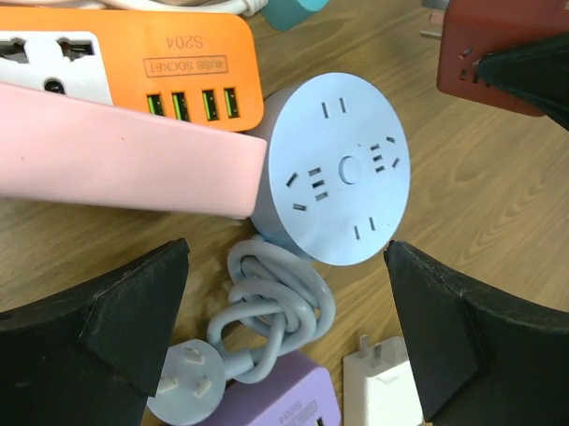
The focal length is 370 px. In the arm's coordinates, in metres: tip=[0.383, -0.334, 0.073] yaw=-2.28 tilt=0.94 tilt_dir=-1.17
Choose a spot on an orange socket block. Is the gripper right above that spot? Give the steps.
Orange socket block: pixel (131, 66)
Going straight down, the gripper lands at: (264, 239)
Error right in the image ≈ -0.054 m
Error up in the image ≈ 0.069 m
Image right, in the arm's axes = (cos(yaw), sin(yaw)) = (cos(-2.28), sin(-2.28)) = (-0.651, -0.759)
Image up, in the arm's axes = (-sin(yaw), cos(yaw)) = (0.759, -0.651)
Move = error right × image right + error up × image up = -0.054 × (-0.651, -0.759) + 0.069 × (0.759, -0.651) = (0.088, -0.004) m
Goal = tip + move = (0.383, -0.334) + (0.088, -0.004) = (0.471, -0.338) m
Length of the move = √(0.088² + (-0.004)²) = 0.088 m
Lined up (within 0.02 m)? 0.088 ≥ 0.02, so no
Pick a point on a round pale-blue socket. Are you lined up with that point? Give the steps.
Round pale-blue socket: pixel (342, 169)
Going straight down, the gripper lands at: (264, 239)
Error right in the image ≈ 0.043 m
Error up in the image ≈ 0.031 m
Image right, in the arm's axes = (cos(yaw), sin(yaw)) = (cos(-2.28), sin(-2.28)) = (-0.651, -0.759)
Image up, in the arm's axes = (-sin(yaw), cos(yaw)) = (0.759, -0.651)
Move = error right × image right + error up × image up = 0.043 × (-0.651, -0.759) + 0.031 × (0.759, -0.651) = (-0.004, -0.053) m
Goal = tip + move = (0.383, -0.334) + (-0.004, -0.053) = (0.379, -0.387) m
Length of the move = √((-0.004)² + (-0.053)²) = 0.053 m
Lined up (within 0.02 m)? 0.053 ≥ 0.02, so no
